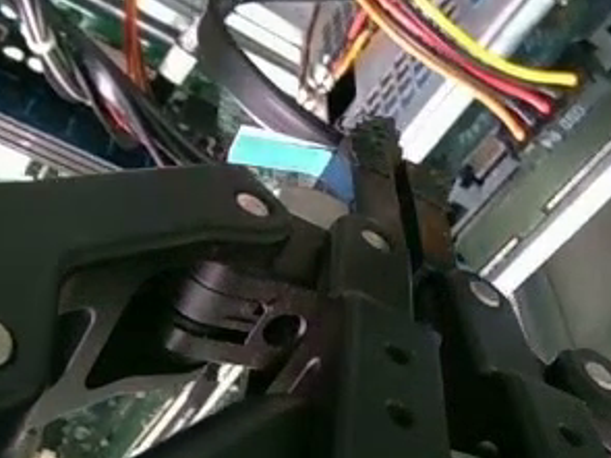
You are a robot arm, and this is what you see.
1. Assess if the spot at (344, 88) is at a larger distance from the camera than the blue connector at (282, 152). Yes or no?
Yes
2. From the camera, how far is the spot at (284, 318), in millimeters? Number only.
115
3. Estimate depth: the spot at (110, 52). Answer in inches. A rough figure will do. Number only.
10
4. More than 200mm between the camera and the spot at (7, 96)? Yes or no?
Yes
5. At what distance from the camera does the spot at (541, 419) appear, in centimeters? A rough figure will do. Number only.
9
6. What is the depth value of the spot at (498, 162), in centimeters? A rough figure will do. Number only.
18
